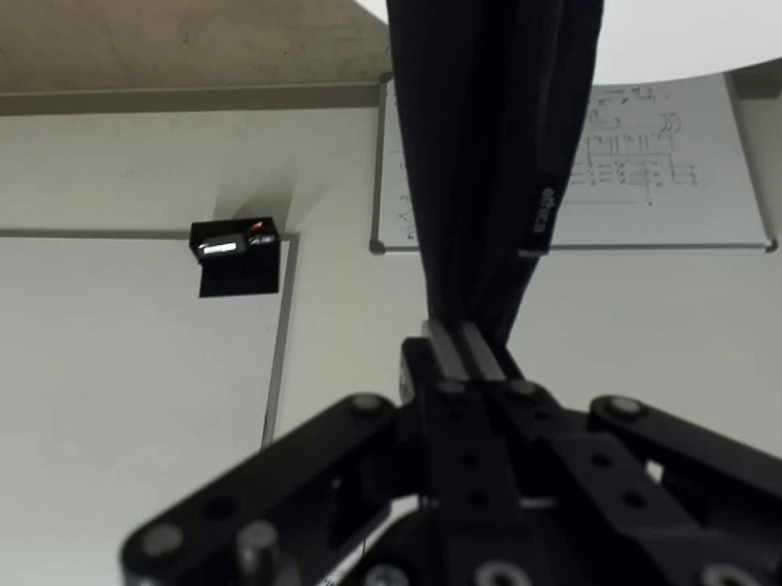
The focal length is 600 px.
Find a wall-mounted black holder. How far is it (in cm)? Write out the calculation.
Pixel: (239, 257)
Edge pixels: (197, 260), (279, 254)
Apparent span = sqrt((279 - 197)^2 + (260 - 254)^2) = 82 px
Physical span ≈ 19.7 cm
Distance = focal length * physical span / apparent span = 600 * 19.7 / 82 = 144.1 cm
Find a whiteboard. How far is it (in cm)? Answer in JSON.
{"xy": [19, 407], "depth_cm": 140.3}
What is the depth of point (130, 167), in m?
1.741
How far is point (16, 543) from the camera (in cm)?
125.0
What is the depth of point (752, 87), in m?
1.519
